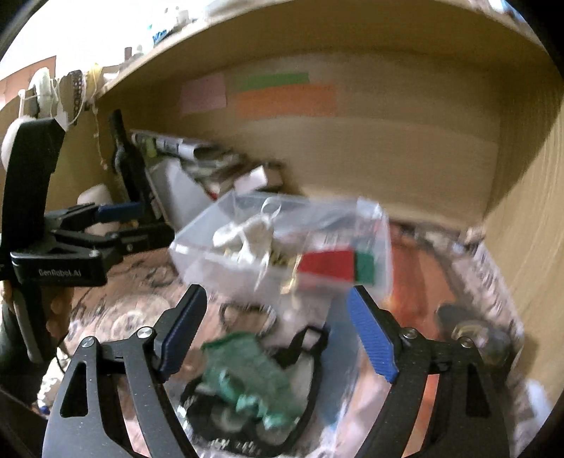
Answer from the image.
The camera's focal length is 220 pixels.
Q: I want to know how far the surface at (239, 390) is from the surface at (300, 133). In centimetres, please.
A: 39.8
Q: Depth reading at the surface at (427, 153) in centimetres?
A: 28.5
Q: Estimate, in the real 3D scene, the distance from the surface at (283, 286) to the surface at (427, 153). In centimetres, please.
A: 31.9
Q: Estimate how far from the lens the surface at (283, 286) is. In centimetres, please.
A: 20.9
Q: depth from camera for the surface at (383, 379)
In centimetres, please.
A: 15.1
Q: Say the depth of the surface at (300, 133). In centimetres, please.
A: 37.7
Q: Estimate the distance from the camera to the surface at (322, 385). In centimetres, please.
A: 16.1
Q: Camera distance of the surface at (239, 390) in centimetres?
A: 11.5
